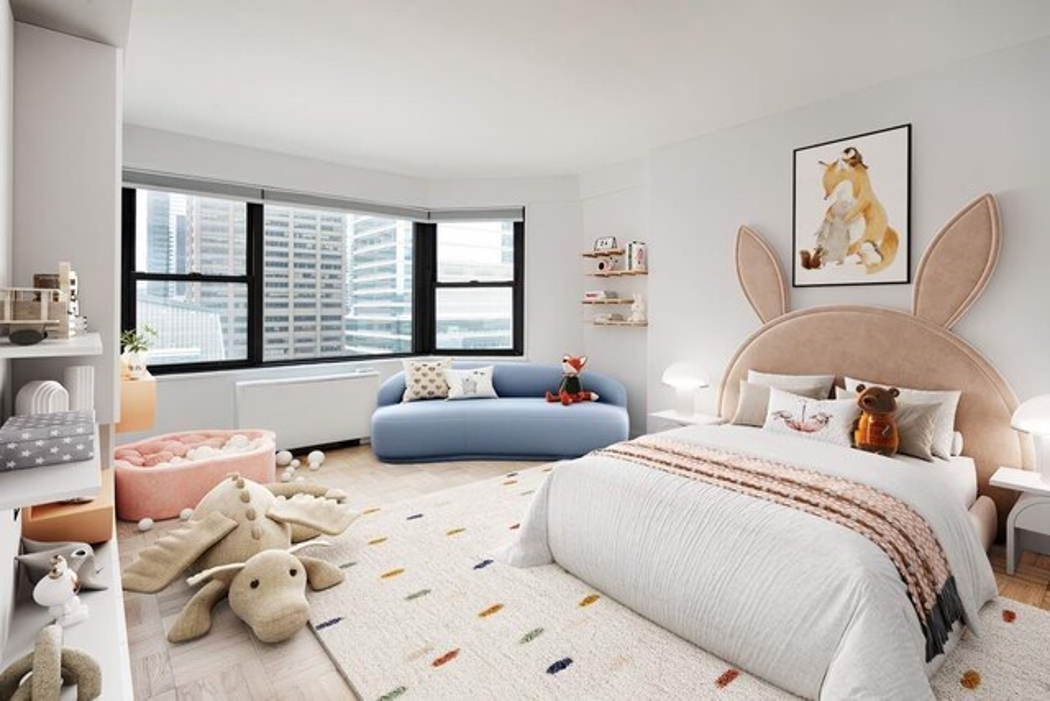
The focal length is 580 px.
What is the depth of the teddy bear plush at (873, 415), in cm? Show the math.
Edges: (875, 384), (876, 453)
Real span: about 35.4 cm
Span in the image = sqrt((876 - 875)^2 + (453 - 384)^2) = 69 px
Distance = focal length * real span / span in the image = 580 * 35.4 / 69 = 297.6 cm
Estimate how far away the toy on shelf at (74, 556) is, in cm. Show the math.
Edges: (19, 563), (103, 567)
Real span: about 28.0 cm
Span in the image = sqrt((103 - 19)^2 + (567 - 563)^2) = 84 px
Distance = focal length * real span / span in the image = 580 * 28.0 / 84 = 193.3 cm
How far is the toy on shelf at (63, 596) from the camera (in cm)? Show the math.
Edges: (49, 569), (87, 617)
Real span: about 17.9 cm
Span in the image = sqrt((87 - 49)^2 + (617 - 569)^2) = 61 px
Distance = focal length * real span / span in the image = 580 * 17.9 / 61 = 170.2 cm
